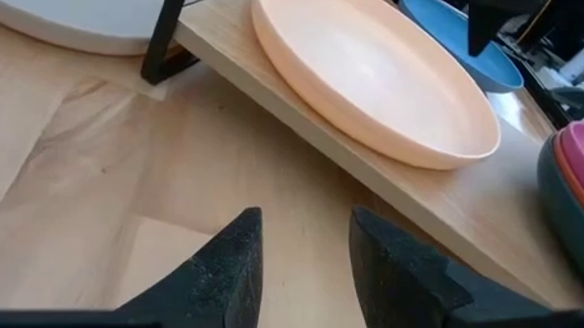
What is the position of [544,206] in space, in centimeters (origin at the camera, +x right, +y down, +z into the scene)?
(15.1, 2.5, 25.5)

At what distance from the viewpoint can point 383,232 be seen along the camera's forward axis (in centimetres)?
9.0

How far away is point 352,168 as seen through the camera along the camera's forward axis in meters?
0.21

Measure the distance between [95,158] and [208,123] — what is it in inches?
2.75

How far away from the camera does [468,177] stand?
256mm

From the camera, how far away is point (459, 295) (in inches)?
2.50

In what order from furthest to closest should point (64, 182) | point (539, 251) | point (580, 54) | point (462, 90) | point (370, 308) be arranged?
1. point (580, 54)
2. point (462, 90)
3. point (539, 251)
4. point (64, 182)
5. point (370, 308)

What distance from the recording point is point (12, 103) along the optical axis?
176 millimetres

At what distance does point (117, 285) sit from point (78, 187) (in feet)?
0.15

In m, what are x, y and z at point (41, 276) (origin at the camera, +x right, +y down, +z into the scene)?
(-0.087, 0.039, 0.139)

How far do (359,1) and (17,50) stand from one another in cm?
23.7

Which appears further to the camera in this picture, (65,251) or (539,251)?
(539,251)

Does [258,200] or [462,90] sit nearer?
[258,200]

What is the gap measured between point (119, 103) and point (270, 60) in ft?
0.27

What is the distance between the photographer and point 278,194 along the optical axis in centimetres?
22.6

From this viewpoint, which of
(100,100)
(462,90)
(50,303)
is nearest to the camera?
(50,303)

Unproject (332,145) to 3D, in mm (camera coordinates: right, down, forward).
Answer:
(20, -10, 212)

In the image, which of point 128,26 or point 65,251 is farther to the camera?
point 128,26

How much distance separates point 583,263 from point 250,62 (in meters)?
0.20

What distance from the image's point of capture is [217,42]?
210 millimetres

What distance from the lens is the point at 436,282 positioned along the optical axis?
0.07 meters

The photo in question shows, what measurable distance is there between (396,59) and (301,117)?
137mm

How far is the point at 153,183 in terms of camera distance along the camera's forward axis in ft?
0.62
